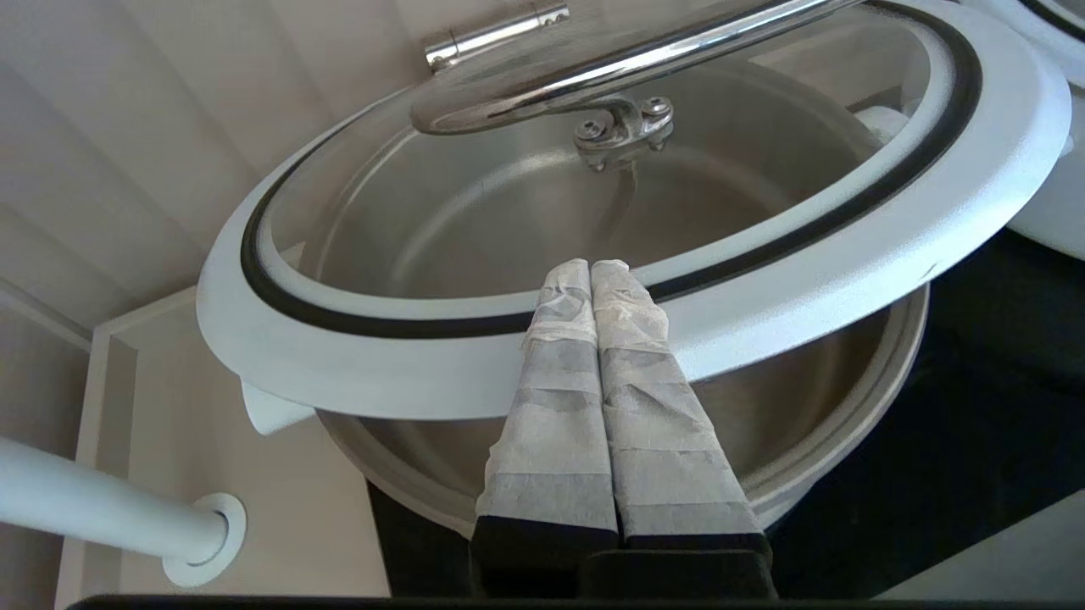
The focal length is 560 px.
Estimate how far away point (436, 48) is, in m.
0.395
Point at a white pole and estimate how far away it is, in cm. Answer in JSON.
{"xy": [62, 498], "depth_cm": 26.2}
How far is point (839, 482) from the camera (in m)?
0.317
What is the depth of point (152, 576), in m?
0.356
